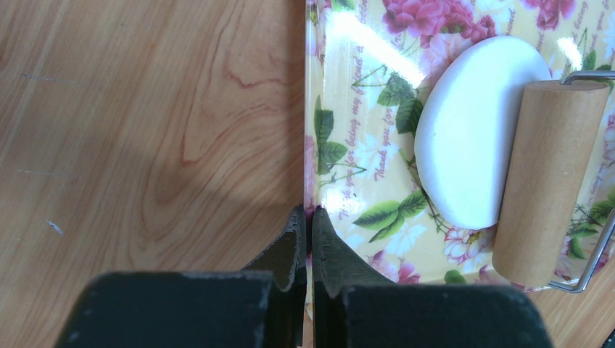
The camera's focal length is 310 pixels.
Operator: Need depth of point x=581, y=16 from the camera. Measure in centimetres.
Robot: roughly 15.8 centimetres
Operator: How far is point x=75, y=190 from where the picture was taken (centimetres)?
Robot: roughly 12.3 centimetres
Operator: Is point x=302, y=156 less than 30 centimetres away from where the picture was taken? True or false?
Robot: true
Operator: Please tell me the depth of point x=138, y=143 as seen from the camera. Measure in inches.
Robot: roughly 4.9 inches
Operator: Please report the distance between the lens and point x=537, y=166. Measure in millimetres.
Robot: roughly 149 millimetres
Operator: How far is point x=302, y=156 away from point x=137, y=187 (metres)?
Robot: roughly 0.071 metres
